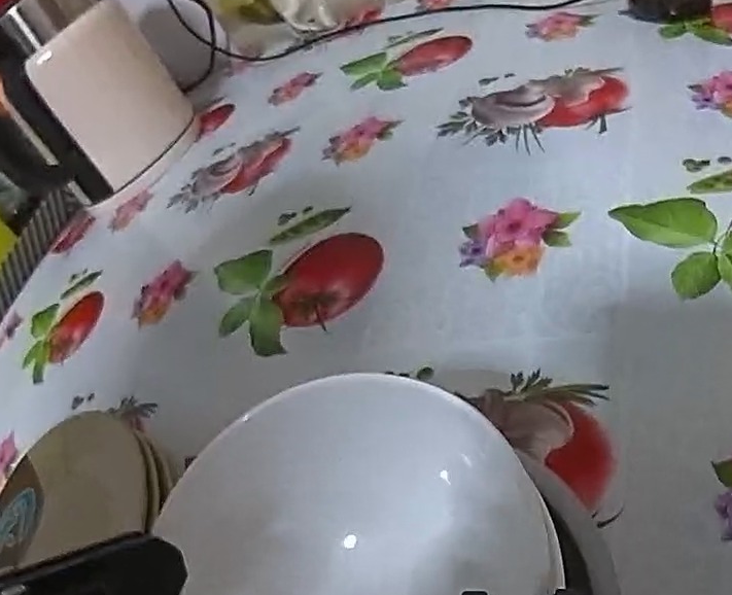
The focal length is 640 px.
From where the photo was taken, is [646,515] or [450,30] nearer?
[646,515]

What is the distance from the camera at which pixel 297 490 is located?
169 mm

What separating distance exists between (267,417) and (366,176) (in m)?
0.255

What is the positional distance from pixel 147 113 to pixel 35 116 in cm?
10.7

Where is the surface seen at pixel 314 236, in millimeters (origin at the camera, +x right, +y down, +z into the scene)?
(-31, -37, 379)

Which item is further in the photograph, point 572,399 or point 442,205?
point 442,205

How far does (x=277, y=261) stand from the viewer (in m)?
0.379

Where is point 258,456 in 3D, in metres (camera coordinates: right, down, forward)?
(-0.030, 0.042, 0.169)

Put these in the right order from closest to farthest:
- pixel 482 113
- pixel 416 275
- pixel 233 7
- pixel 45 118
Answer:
pixel 416 275
pixel 482 113
pixel 45 118
pixel 233 7

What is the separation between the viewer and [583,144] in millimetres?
331

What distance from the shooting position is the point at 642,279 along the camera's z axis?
0.827 ft

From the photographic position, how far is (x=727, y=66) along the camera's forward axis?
1.108 feet

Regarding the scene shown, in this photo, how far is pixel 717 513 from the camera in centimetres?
17.4

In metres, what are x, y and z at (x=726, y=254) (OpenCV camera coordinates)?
(0.151, -0.025, 0.241)

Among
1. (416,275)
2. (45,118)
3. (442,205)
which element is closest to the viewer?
(416,275)

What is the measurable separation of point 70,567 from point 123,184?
0.490 metres

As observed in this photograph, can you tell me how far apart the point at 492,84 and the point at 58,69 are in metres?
0.366

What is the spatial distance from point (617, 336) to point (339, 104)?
33.6cm

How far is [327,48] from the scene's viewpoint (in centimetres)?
61.1

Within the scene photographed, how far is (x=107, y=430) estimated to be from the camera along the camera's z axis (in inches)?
11.98

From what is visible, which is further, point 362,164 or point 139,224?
point 139,224

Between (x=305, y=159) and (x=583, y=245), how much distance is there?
0.237 meters

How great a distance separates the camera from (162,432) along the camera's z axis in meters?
0.330
